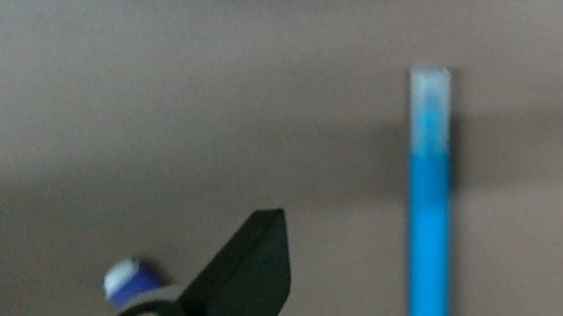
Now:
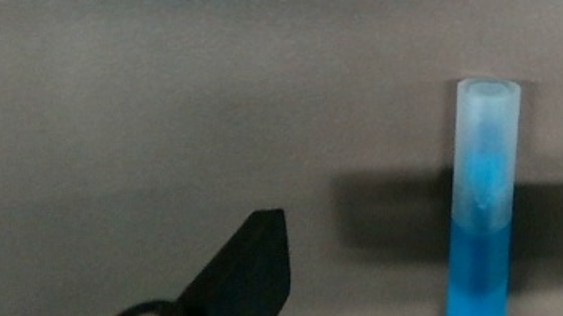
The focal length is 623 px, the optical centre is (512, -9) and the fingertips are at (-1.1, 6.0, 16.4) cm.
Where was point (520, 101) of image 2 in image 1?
[450, 81]
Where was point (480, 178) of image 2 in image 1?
[426, 125]
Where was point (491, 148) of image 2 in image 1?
[433, 109]
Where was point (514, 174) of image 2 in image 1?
[448, 124]
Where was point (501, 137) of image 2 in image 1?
[439, 102]
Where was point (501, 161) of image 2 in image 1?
[440, 118]
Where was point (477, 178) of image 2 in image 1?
[425, 128]
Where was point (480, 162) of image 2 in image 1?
[427, 118]
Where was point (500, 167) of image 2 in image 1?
[438, 119]
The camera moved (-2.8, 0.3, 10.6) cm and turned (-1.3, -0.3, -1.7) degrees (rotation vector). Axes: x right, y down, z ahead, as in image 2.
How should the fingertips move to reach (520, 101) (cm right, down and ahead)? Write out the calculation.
In image 1: (450, 81)
Lens distortion: small
Without the rotation = (450, 81) rotated by (1.3, 0.3, 1.7) degrees = (451, 65)
Shift in x = 451 - 520 = -69 px
Pixels from centre = 451 - 512 = -61 px
Depth = (focal length * move right - pixels from centre * move ahead) / shift = (623 * (-2.8) - (-61) * 10.6) / (-69) = (-1744.4 - (-646.6)) / (-69) = -1097.8 / (-69) = 15.9 cm
Right of the camera = (x - centre x) * depth / focal length = (520 - 512) * 15.9 / 623 = 0.2 cm
Down from the camera = (y - centre y) * depth / focal length = (101 - (-9)) * 15.9 / 623 = 2.8 cm
Offset = (right, down, depth) - fingertips = (0.2, 2.8, 15.9) - (-1.1, 6.0, 16.4) = (1.3, -3.2, -0.5) cm
Between the fingers? no
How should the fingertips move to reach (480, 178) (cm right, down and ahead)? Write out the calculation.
In image 1: (426, 125)
Lens distortion: small
Without the rotation = (426, 125) rotated by (1.3, 0.3, 1.7) degrees = (426, 108)
Shift in y = 108 - 178 = -70 px
Pixels from centre = 108 - (-9) = 117 px
Depth = (focal length * move down - pixels from centre * move ahead) / shift = (623 * 0.3 - 117 * 10.6) / (-70) = (186.9 - 1240.2) / (-70) = -1053.3 / (-70) = 15.0 cm
Right of the camera = (x - centre x) * depth / focal length = (480 - 512) * 15.0 / 623 = -0.8 cm
Down from the camera = (y - centre y) * depth / focal length = (178 - (-9)) * 15.0 / 623 = 4.5 cm
Offset = (right, down, depth) - fingertips = (-0.8, 4.5, 15.0) - (-1.1, 6.0, 16.4) = (0.3, -1.5, -1.4) cm
Between the fingers? maybe
